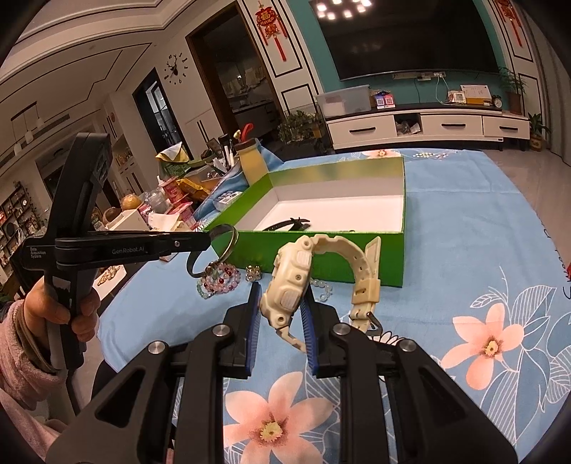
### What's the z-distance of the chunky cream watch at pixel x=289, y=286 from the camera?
About 0.10m.

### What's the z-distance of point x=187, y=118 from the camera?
About 2.64m.

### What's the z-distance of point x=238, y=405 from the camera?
About 0.16m.

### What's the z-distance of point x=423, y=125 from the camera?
About 1.38m.

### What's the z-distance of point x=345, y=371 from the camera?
About 0.06m.

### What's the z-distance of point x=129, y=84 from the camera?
About 2.52m.

